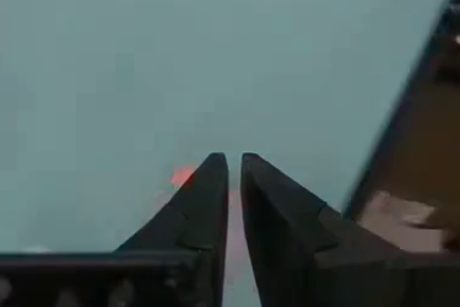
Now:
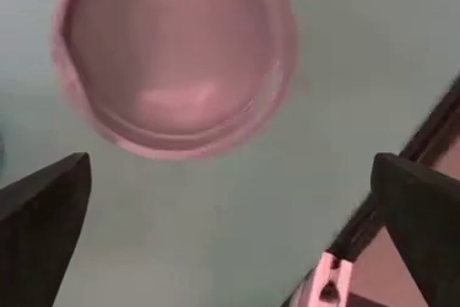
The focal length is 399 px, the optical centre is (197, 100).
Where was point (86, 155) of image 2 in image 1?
on the gripper
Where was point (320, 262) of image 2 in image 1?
out of view
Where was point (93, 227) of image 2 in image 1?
out of view
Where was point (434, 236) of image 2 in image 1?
on the gripper
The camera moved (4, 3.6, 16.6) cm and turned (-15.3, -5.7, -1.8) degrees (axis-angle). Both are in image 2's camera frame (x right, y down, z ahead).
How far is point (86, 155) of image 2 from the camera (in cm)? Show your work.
In image 1: it moves with the camera, so can't triangulate
Estimated depth ≈ 10.6 cm
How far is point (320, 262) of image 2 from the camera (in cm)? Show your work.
In image 1: out of view, so can't triangulate
Estimated depth ≈ 19.2 cm
